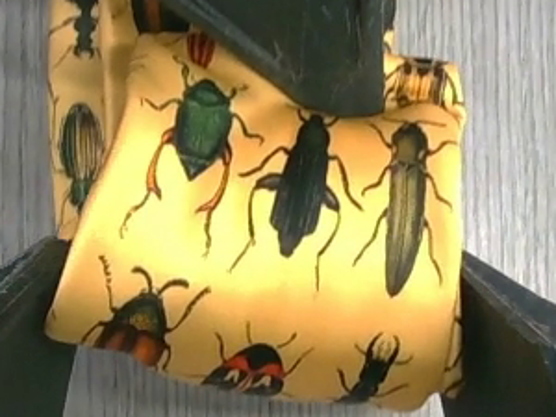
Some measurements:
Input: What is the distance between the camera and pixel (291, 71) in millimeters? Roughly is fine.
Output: approximately 112mm
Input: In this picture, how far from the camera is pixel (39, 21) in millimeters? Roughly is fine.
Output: approximately 156mm
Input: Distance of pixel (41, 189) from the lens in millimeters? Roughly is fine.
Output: approximately 156mm
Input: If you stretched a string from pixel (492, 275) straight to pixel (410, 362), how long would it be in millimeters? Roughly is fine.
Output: approximately 20mm
